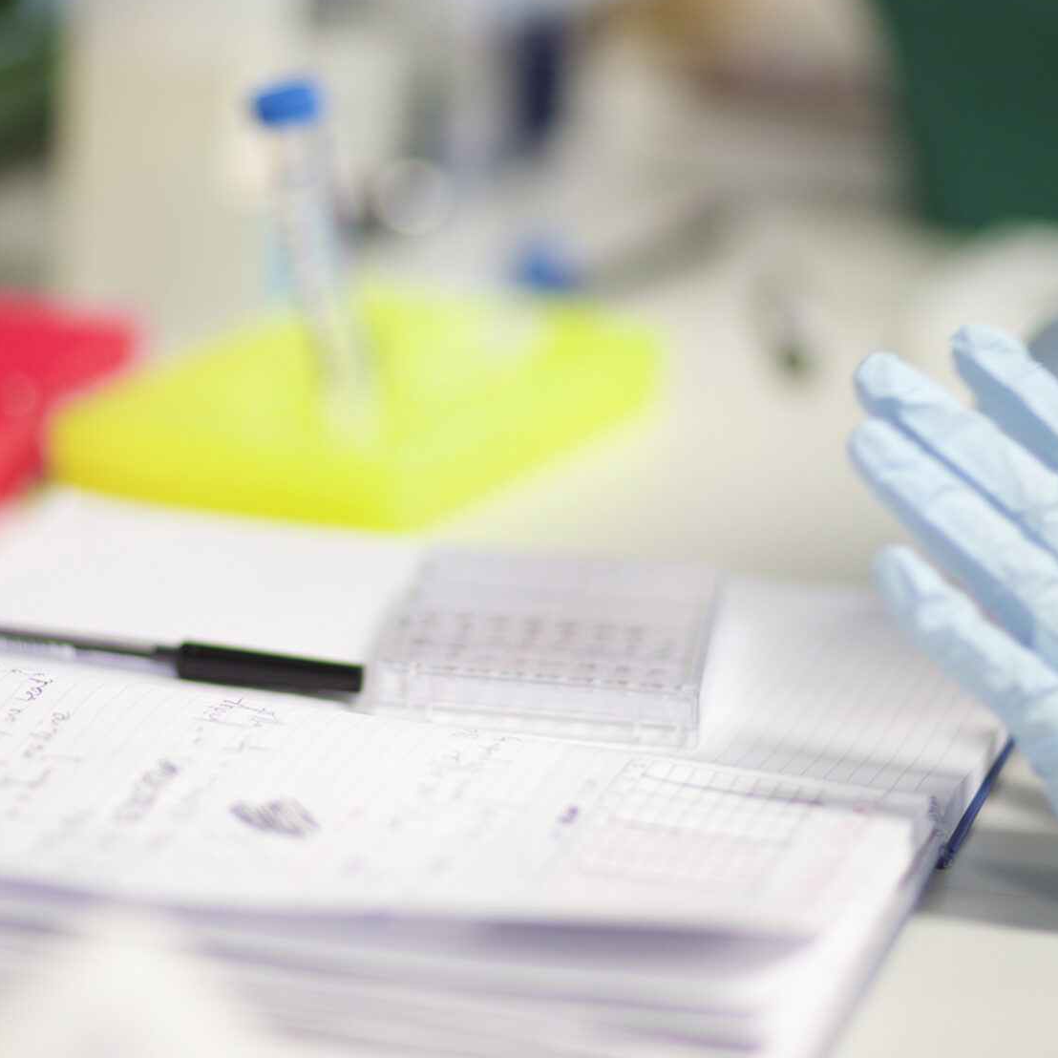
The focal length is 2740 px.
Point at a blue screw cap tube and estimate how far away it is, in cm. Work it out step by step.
Position in the image: (318, 255)
Edge pixels: (281, 81), (356, 438)
Apparent size = √((356 - 281)² + (438 - 81)²) = 365 px
True size ≈ 11.8 cm
Depth = focal length × true size / apparent size = 2740 × 11.8 / 365 = 88.6 cm
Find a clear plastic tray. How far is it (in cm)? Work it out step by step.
Position in the image: (550, 645)
Edge pixels: (376, 648), (707, 645)
Apparent size = √((707 - 376)² + (648 - 645)²) = 331 px
True size ≈ 8.9 cm
Depth = focal length × true size / apparent size = 2740 × 8.9 / 331 = 73.7 cm
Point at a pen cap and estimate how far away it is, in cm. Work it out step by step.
Position in the image: (262, 670)
Edge pixels: (173, 661), (364, 678)
Apparent size = √((364 - 173)² + (678 - 661)²) = 192 px
True size ≈ 5.1 cm
Depth = focal length × true size / apparent size = 2740 × 5.1 / 192 = 72.8 cm
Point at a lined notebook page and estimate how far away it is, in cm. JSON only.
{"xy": [259, 793], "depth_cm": 64.1}
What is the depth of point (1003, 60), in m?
1.17
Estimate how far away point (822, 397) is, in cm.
100.9
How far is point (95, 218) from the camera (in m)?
1.02
